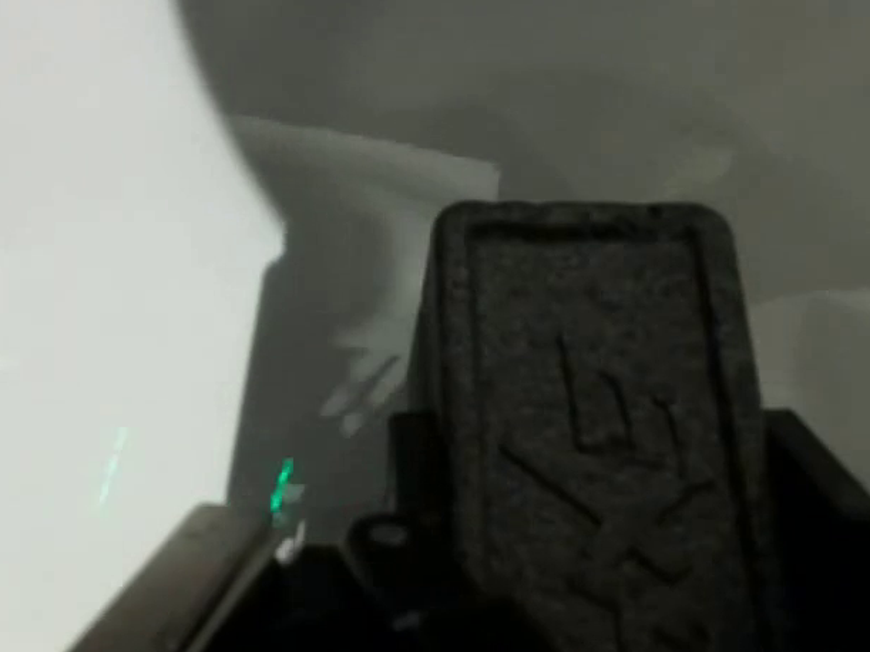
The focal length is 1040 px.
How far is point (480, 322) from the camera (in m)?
0.156
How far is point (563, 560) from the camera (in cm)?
14.1
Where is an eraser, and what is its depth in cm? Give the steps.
Pixel: (598, 328)
Edge pixels: (447, 456), (760, 444)
Span in pixels = sqrt((760 - 447)^2 + (456 - 444)^2) = 313 px
Real span: about 4.4 cm
Distance from the camera = focal length * real span / span in pixels = 1040 * 4.4 / 313 = 14.6 cm
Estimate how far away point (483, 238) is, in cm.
16.4
